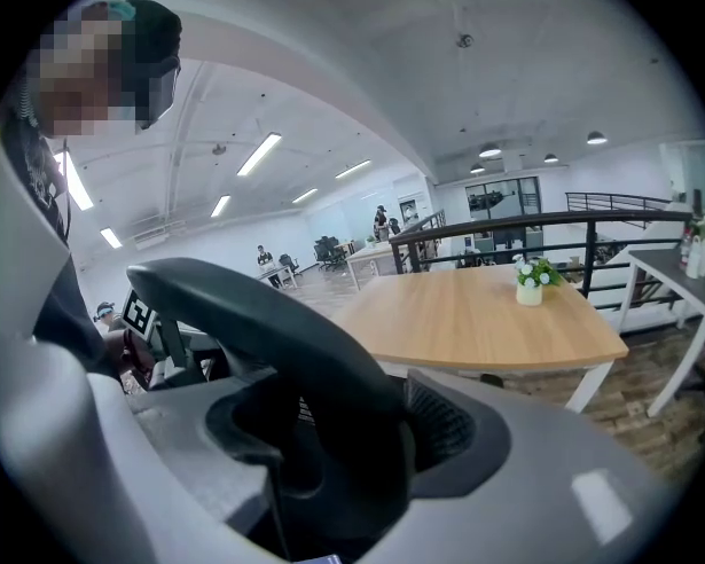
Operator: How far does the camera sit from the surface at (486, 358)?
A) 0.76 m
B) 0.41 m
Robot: B) 0.41 m
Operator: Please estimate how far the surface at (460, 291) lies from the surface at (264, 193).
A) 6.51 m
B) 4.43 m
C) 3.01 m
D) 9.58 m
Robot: A) 6.51 m
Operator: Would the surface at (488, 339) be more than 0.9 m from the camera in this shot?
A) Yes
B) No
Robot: B) No
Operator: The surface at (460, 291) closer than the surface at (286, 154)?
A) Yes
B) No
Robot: A) Yes
